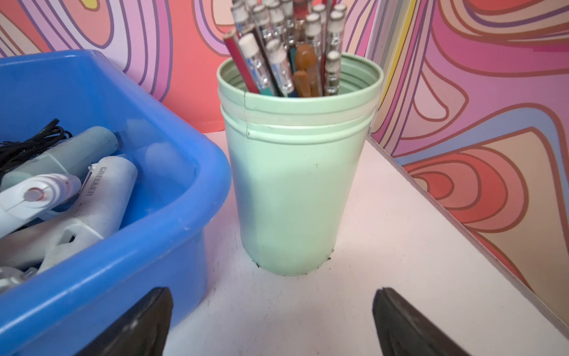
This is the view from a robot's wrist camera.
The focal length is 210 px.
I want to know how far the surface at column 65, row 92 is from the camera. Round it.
0.30m
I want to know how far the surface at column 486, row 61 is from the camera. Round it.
0.26m
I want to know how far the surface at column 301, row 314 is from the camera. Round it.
0.17m
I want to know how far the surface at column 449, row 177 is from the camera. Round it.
0.32m
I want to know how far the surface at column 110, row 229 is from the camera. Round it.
0.19m
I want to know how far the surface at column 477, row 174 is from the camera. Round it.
0.29m
